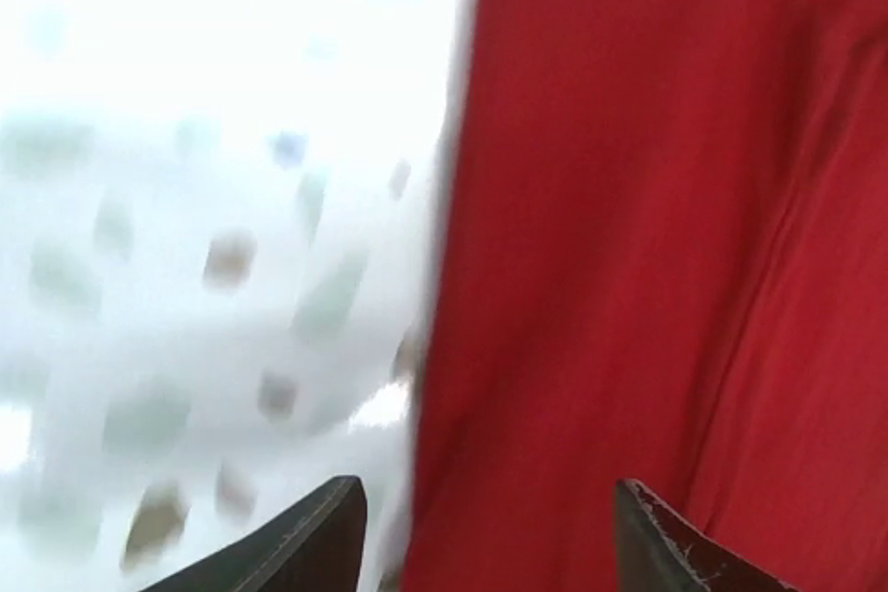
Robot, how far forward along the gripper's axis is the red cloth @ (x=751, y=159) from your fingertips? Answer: 11.2 cm
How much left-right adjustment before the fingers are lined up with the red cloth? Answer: 7.8 cm right
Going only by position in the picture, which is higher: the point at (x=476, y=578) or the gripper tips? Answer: the gripper tips
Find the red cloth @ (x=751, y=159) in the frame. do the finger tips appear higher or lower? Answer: lower
